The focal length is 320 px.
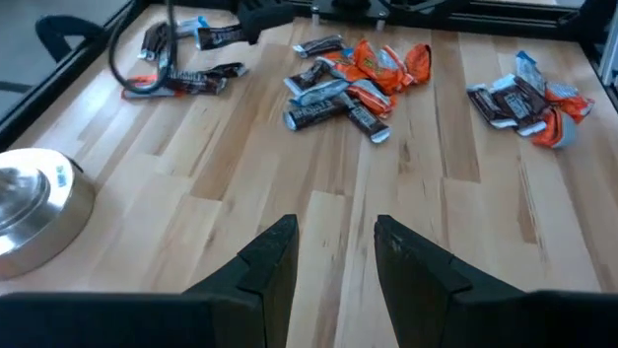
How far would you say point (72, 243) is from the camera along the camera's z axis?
0.304 metres

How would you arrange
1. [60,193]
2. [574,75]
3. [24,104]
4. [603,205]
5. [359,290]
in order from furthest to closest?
1. [574,75]
2. [24,104]
3. [603,205]
4. [60,193]
5. [359,290]

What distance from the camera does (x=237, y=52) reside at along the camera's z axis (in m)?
0.487

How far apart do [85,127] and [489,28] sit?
605 millimetres

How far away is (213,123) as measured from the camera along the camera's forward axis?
0.398 m

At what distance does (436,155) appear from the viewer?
36.4cm

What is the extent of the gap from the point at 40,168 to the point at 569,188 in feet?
1.776

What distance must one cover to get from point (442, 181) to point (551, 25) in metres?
0.373

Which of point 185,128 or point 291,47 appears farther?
point 291,47

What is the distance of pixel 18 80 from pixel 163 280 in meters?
2.355

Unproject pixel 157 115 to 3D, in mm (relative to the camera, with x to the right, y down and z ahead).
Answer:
(-194, -74, 407)

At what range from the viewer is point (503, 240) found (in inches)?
11.84

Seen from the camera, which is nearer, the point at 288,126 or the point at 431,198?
the point at 431,198

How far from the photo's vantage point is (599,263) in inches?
11.25

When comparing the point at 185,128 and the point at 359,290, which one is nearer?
the point at 359,290

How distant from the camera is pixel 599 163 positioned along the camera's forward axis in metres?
0.354

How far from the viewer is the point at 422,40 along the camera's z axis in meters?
0.503

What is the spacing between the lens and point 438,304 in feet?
0.208

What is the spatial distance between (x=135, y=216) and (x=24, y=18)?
2.976 m

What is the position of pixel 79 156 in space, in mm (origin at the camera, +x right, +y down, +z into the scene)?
(-267, -21, 369)

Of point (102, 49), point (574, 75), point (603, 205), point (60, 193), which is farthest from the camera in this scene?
point (102, 49)

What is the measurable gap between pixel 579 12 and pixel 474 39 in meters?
0.148

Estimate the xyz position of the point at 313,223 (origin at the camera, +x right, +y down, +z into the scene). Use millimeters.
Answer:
(5, 48, 314)
